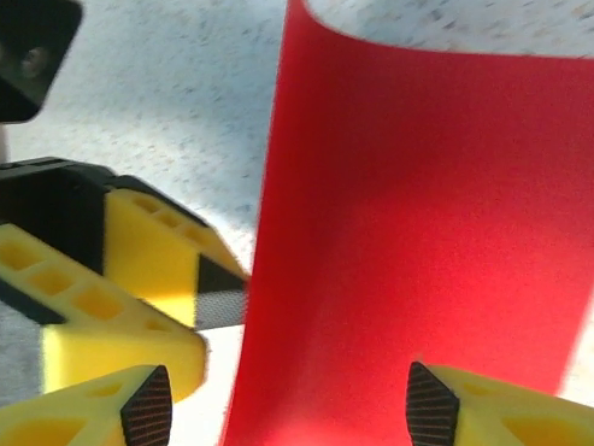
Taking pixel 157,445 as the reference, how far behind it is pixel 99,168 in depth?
9.2cm.
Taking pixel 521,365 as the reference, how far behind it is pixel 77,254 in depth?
2.2cm.
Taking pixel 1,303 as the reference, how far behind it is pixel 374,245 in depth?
8.5cm.
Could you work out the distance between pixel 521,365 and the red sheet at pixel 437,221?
5.2cm.
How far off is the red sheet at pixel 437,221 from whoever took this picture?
16.6cm.
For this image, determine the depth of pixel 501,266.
15.2cm.
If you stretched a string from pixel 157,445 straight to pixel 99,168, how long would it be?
12.2cm.
